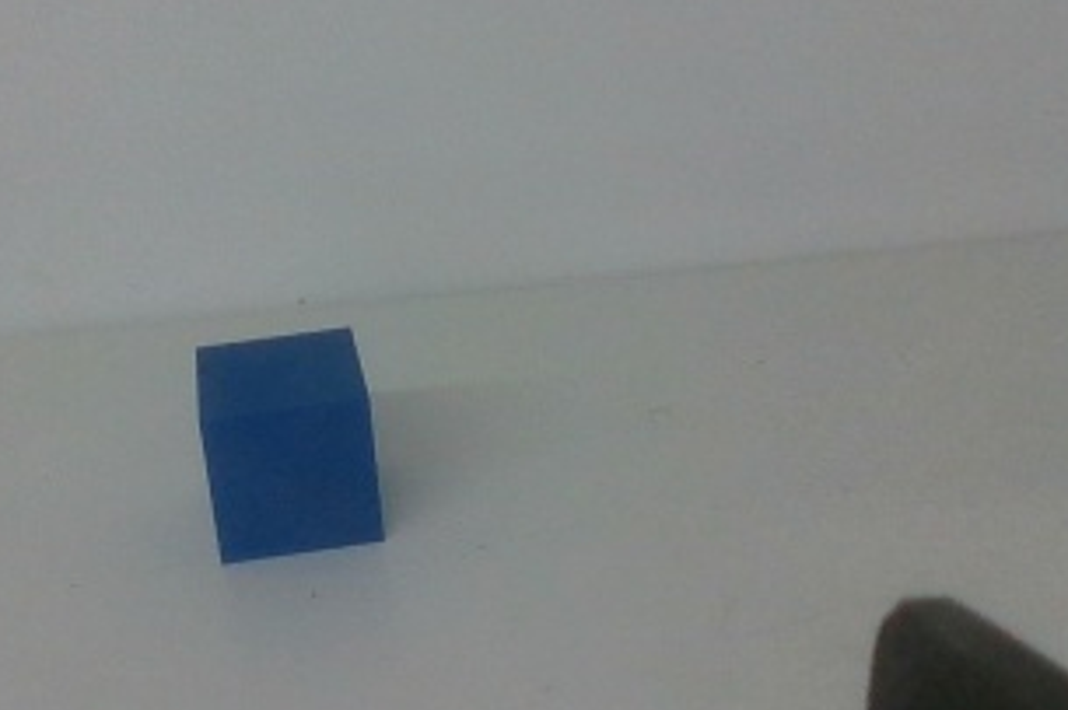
How wide is the blue cube, so I know how far to open the claw?
1. 1.4 inches
2. 2.0 inches
2.

What is the distance between the camera and the blue cube?
1. 54.9 inches
2. 19.2 inches
3. 32.4 inches
2.

